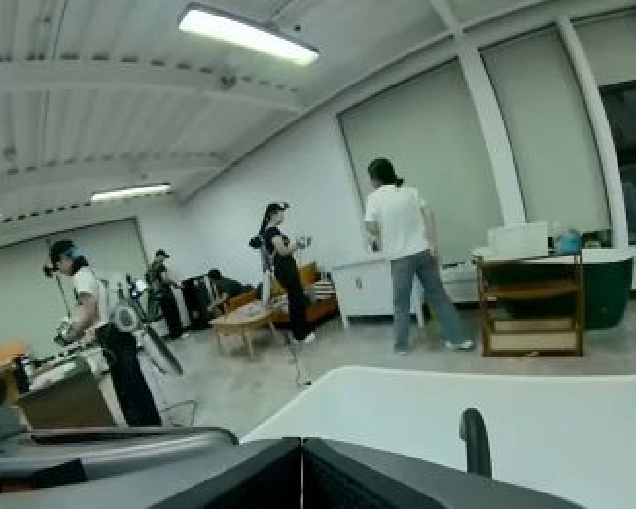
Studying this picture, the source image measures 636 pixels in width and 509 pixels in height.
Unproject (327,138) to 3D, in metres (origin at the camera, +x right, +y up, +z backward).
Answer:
(0.123, 1.447, -3.621)

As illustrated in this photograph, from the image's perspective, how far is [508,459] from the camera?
649mm

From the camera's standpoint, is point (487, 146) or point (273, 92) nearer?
point (487, 146)

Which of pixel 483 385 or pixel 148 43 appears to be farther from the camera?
pixel 148 43

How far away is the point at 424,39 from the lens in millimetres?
2502

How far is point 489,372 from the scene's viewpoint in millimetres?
1630

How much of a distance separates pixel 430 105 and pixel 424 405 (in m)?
3.04

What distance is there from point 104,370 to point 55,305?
1.60 m

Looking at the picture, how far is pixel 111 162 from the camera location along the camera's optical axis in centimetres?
329.9

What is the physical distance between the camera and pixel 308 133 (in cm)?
375.6

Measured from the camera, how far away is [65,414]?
1.14 metres

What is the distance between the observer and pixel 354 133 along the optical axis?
3485 millimetres

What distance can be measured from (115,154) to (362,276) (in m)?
3.37

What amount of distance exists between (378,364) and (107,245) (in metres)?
4.93

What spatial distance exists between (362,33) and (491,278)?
245.2 cm

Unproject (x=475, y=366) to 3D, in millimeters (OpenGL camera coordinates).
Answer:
(1060, -722, -1747)

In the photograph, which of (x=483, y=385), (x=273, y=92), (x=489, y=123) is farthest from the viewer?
(x=273, y=92)

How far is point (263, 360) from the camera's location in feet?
9.31

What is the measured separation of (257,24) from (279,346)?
9.639 ft

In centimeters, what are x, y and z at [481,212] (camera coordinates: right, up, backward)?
(164.8, 45.2, -280.3)

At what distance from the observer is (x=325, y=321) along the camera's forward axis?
3.62 meters

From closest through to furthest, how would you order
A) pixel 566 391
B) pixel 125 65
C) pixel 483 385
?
pixel 566 391 < pixel 483 385 < pixel 125 65

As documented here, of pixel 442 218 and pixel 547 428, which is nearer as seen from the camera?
pixel 547 428
